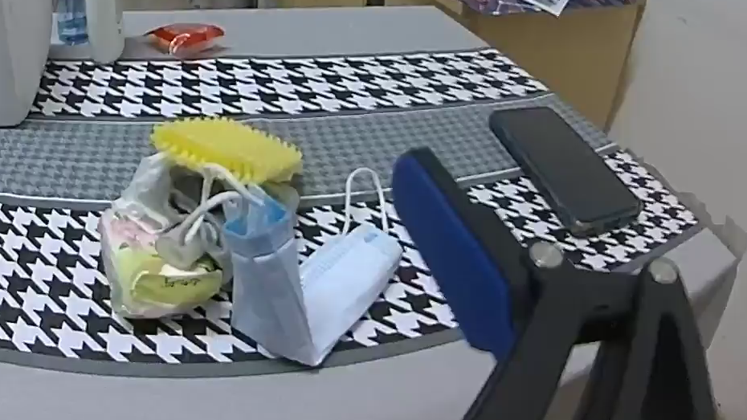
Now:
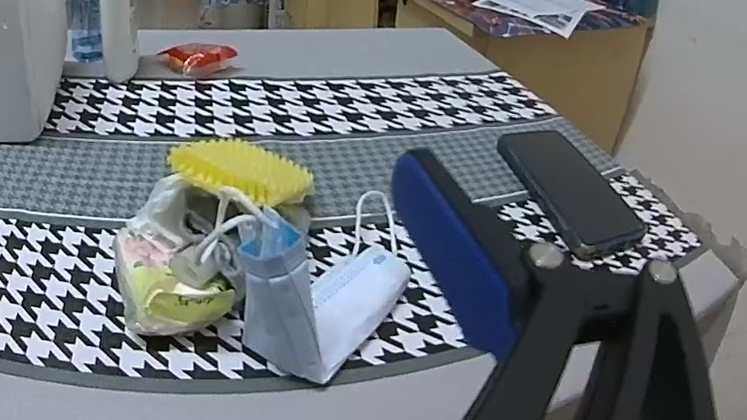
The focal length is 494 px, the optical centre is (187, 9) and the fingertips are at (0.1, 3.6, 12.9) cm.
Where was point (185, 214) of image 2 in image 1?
[170, 194]
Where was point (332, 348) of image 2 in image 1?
[323, 329]
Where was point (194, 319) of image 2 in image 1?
[181, 301]
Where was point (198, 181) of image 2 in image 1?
[182, 159]
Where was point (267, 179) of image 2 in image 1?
[252, 157]
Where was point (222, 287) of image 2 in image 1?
[209, 268]
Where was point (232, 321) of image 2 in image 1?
[220, 303]
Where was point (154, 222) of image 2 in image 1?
[139, 202]
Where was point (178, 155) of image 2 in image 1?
[162, 133]
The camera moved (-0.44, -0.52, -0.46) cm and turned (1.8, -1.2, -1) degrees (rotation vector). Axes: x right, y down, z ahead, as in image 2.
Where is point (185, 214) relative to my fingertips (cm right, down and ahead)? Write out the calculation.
Same point in image 1: (170, 194)
Lens distortion: small
Corrected for the turn = (170, 194) rotated by (-1.8, 1.2, 1) degrees = (177, 212)
Shift in x = 177 - 185 = -8 px, too small to triangulate
Depth by eye ~ 26.2 cm
Right of the camera ~ -0.2 cm
Down from the camera ~ 11.6 cm
From the fingertips = (right, down, depth) - fingertips = (-0.2, 11.6, 26.2) - (0.1, 3.6, 12.9) = (-0.3, 8.0, 13.3) cm
Between the fingers? no
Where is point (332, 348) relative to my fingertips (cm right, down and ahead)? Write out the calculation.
Same point in image 1: (323, 329)
Lens distortion: too large to triangulate
Depth by eye ~ 19.2 cm
Right of the camera ~ 7.1 cm
Down from the camera ~ 16.6 cm
From the fingertips = (right, down, depth) - fingertips = (7.1, 16.6, 19.2) - (0.1, 3.6, 12.9) = (7.0, 13.0, 6.3) cm
Between the fingers? no
